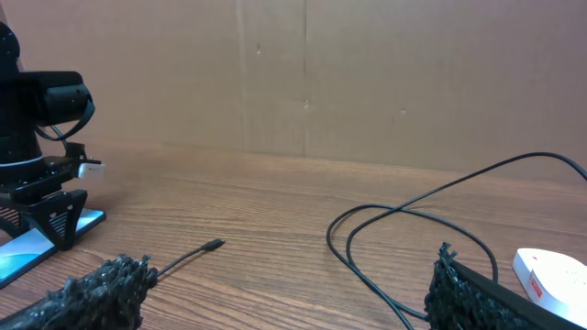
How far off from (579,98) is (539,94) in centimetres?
5.5

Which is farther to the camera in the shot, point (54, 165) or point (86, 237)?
point (86, 237)

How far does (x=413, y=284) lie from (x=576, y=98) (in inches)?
17.37

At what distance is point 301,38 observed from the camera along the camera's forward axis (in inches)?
22.79

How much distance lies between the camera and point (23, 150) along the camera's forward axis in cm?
35.3

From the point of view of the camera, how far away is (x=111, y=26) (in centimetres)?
69.6

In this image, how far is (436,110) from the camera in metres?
0.555

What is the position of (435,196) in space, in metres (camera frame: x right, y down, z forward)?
(0.241, 0.055, 0.496)

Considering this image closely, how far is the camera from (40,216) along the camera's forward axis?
13.56 inches

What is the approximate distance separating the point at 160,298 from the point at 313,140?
42.8cm

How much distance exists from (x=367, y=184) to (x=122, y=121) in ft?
2.159

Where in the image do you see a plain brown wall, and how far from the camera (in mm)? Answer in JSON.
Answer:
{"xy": [368, 74], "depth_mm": 568}

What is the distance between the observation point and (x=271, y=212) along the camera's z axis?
0.467 metres

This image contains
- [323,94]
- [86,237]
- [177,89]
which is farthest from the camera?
[177,89]

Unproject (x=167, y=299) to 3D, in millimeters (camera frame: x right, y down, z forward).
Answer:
(-133, 146, 318)

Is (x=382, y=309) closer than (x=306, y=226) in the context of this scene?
Yes

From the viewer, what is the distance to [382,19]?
0.526 meters

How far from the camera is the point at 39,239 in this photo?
1.319ft
